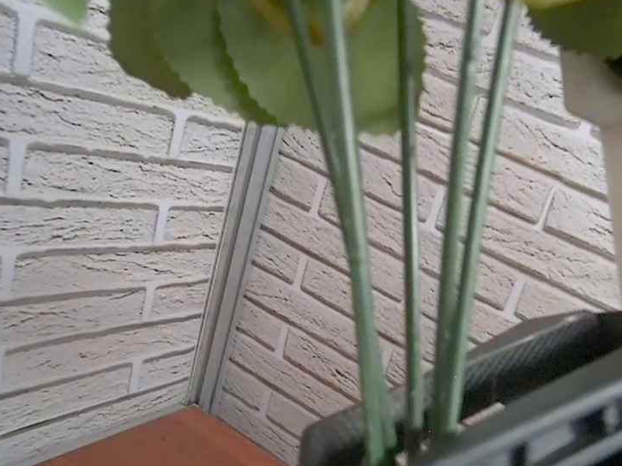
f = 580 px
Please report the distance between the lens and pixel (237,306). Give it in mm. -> Around 820 millimetres.
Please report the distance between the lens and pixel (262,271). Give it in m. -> Around 0.798 metres.
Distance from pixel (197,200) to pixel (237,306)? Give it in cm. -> Around 15.2 centimetres.
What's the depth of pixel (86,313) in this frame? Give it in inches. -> Around 26.2 inches.
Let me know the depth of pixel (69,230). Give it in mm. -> Around 621 millimetres.
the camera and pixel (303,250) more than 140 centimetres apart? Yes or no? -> No.
